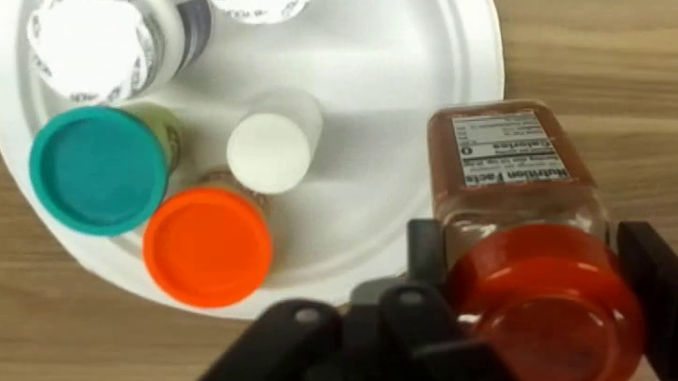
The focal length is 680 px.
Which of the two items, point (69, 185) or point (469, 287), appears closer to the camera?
point (469, 287)

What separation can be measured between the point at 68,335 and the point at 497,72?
9.81 inches

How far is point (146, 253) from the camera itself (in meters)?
0.28

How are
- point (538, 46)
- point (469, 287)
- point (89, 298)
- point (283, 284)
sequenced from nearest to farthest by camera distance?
point (469, 287) → point (538, 46) → point (283, 284) → point (89, 298)

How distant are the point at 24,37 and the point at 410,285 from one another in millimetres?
229

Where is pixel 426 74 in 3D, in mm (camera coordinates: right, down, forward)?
(40, -52, 306)

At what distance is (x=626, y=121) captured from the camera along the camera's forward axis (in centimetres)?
31.3

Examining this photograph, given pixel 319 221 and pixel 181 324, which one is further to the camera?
pixel 181 324

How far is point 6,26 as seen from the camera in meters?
0.29

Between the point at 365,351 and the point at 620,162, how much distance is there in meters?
0.24

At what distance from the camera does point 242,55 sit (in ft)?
1.01

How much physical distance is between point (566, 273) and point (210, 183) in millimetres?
183

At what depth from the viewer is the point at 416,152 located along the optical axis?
1.043 feet

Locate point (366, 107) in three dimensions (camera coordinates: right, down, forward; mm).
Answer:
(13, -38, 314)

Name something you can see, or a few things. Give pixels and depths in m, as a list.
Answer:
- white plate (404,25): 0.299 m
- orange-lidded cup (207,246): 0.284 m

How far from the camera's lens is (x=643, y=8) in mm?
295

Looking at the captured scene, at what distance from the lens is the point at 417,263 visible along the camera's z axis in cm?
14.3

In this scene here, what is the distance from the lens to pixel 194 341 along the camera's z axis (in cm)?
36.2
